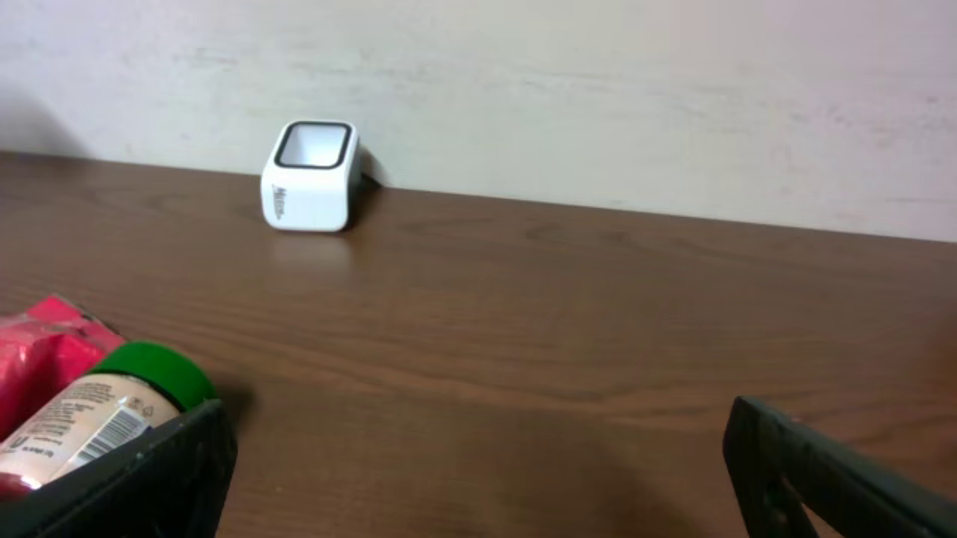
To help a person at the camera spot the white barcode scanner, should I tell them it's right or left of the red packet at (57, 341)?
right
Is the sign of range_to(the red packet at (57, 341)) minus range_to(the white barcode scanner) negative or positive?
negative
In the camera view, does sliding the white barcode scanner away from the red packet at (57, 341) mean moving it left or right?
right
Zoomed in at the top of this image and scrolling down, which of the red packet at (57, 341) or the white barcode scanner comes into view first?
the white barcode scanner
